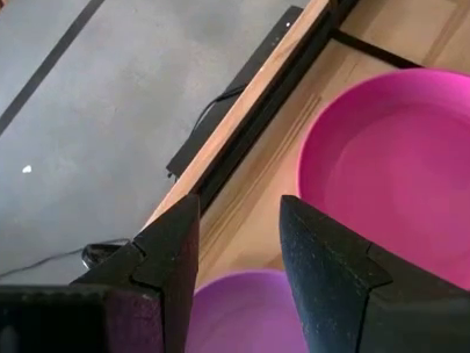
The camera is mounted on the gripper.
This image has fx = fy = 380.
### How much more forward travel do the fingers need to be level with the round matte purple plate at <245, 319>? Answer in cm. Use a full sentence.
The forward distance from the fingertips along the tool axis to the round matte purple plate at <245, 319> is 16.7 cm.

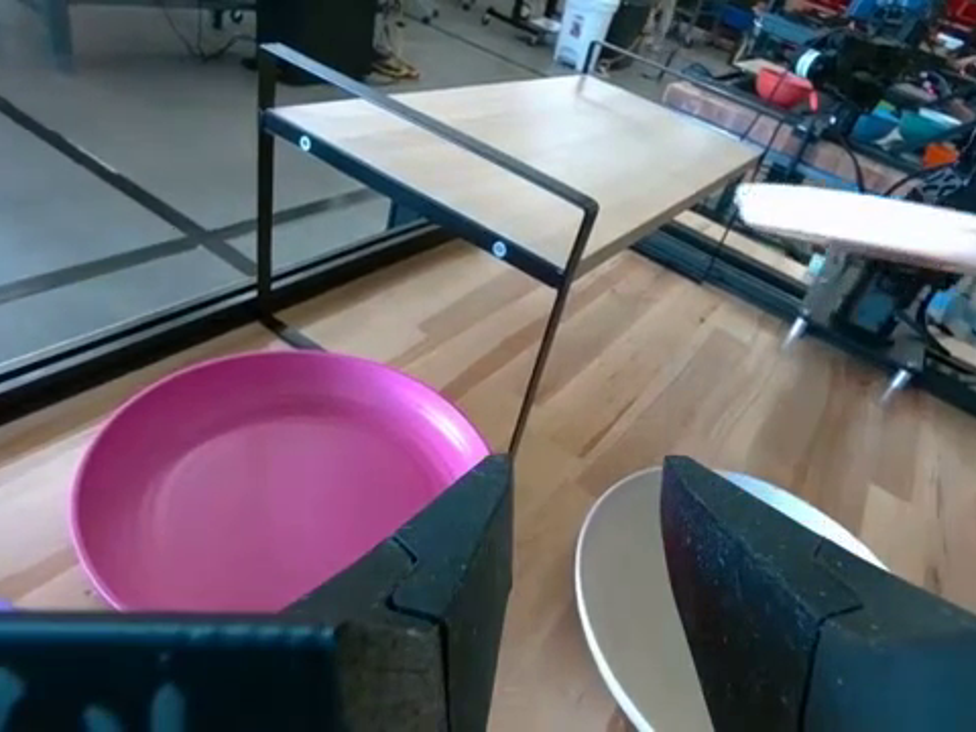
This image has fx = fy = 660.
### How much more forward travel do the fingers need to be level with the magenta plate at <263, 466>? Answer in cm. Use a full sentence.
The forward distance from the fingertips along the tool axis to the magenta plate at <263, 466> is 21.3 cm.

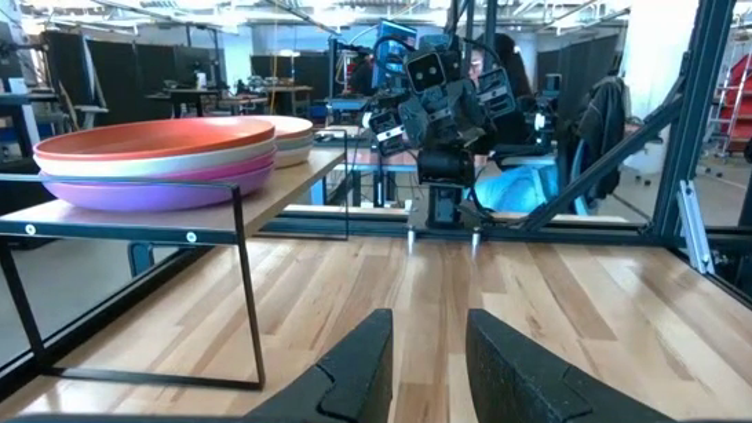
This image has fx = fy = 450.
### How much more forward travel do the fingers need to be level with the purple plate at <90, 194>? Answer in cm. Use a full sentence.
The forward distance from the fingertips along the tool axis to the purple plate at <90, 194> is 22.9 cm.

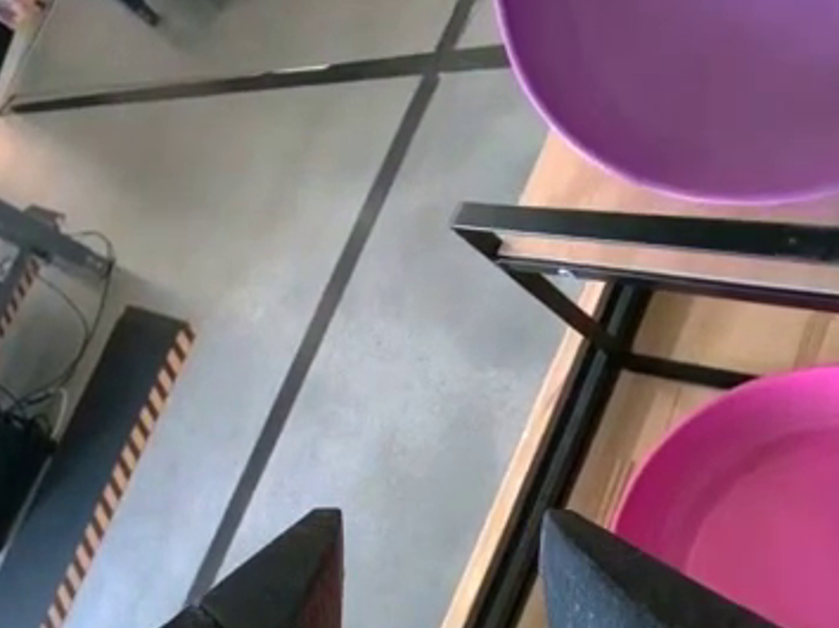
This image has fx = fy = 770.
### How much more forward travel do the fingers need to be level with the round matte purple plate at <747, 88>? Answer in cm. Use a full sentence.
The forward distance from the fingertips along the tool axis to the round matte purple plate at <747, 88> is 21.3 cm.

